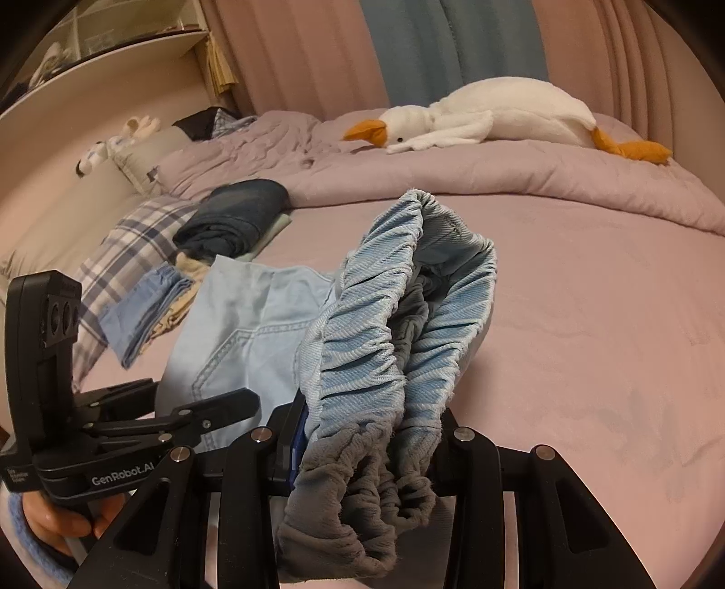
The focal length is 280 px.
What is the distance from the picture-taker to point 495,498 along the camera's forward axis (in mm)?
49

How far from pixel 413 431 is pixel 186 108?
65.51 inches

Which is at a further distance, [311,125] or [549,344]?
[311,125]

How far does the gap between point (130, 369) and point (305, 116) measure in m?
1.20

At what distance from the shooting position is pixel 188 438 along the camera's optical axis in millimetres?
105

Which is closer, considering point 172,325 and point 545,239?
point 545,239

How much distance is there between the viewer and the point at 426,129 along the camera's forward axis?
2.108 feet

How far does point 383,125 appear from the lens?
0.63m

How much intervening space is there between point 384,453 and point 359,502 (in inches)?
0.68

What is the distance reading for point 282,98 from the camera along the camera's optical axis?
1099 mm

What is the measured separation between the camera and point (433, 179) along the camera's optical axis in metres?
0.47

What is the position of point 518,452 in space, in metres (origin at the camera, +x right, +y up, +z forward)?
(0.049, -0.046, 0.069)

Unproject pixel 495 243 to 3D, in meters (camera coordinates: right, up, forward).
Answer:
(0.186, 0.087, 0.348)

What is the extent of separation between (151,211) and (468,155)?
32.27 inches

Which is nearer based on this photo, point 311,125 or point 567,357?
point 567,357

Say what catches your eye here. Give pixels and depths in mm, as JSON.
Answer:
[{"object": "plaid pillow", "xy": [132, 236], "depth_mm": 515}, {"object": "rolled duvet ridge", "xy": [521, 177], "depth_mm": 398}]

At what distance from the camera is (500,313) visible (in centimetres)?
26.7

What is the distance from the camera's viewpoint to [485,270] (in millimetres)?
106
